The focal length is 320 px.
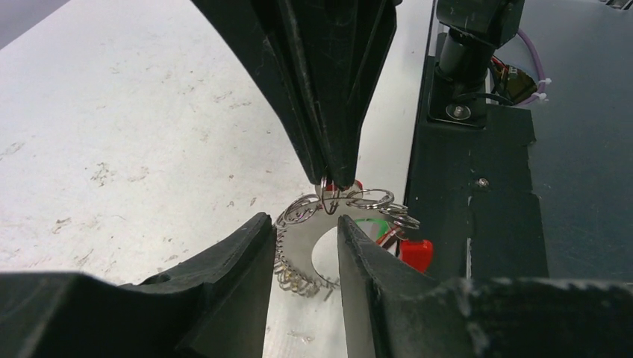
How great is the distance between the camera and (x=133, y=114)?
0.440 meters

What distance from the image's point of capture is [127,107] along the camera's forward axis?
0.449 meters

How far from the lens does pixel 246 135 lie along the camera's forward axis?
40.8 centimetres

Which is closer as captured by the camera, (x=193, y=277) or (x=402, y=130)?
(x=193, y=277)

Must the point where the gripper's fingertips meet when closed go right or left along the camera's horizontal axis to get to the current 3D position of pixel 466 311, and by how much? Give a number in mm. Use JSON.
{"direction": "right", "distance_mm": 20}

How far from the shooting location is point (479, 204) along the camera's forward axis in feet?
1.108

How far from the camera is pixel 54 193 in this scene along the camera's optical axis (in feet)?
1.209

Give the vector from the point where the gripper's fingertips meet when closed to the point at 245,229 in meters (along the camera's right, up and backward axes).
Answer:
(-0.020, 0.000, 0.031)

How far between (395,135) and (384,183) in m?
0.074

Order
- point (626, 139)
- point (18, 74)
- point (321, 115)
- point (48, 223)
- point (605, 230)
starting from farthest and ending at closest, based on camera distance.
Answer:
point (18, 74), point (626, 139), point (48, 223), point (605, 230), point (321, 115)

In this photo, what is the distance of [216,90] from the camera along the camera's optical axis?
0.460 meters

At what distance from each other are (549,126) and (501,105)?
0.196 ft

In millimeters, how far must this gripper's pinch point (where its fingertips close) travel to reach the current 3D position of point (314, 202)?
14

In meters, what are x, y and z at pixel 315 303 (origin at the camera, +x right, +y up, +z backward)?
(0.001, -0.108, -0.288)

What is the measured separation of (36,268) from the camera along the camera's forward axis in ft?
1.040

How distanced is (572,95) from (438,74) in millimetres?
177

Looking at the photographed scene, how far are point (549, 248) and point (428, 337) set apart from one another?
34.6cm

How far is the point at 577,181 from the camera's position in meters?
0.349

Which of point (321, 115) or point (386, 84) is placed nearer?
point (321, 115)

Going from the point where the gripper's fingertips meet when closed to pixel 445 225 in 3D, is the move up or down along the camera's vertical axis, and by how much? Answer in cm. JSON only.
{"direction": "down", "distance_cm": 2.6}

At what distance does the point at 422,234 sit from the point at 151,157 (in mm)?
327

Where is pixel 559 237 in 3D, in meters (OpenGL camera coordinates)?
(0.240, -0.053, -0.313)

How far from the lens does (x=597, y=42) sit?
0.489 m

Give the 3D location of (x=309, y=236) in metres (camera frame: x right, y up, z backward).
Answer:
(-0.003, -0.030, -0.180)

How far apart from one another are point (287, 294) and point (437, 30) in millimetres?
479

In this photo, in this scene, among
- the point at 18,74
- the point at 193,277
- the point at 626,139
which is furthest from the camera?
the point at 18,74

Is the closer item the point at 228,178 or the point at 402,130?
the point at 228,178
